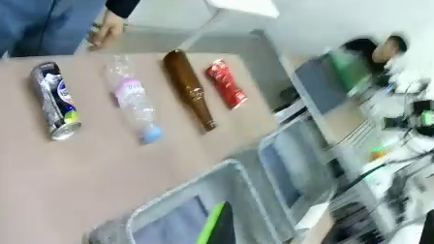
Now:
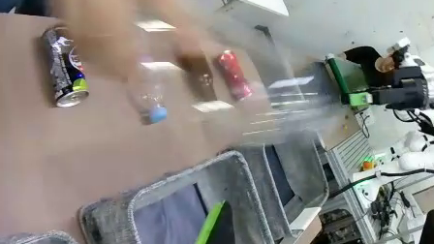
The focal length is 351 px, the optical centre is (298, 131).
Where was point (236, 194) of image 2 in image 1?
[238, 200]
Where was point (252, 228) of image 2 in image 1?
[258, 233]
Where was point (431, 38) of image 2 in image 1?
[426, 19]
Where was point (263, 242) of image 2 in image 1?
out of view
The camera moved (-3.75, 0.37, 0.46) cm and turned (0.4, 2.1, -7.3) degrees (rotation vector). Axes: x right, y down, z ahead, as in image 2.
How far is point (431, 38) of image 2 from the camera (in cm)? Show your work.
Match in image 1: (426, 19)
Lens distortion: too large to triangulate
Depth ≈ 239.9 cm
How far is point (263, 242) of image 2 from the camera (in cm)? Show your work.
Match in image 1: out of view, so can't triangulate
Depth ≈ 56.6 cm
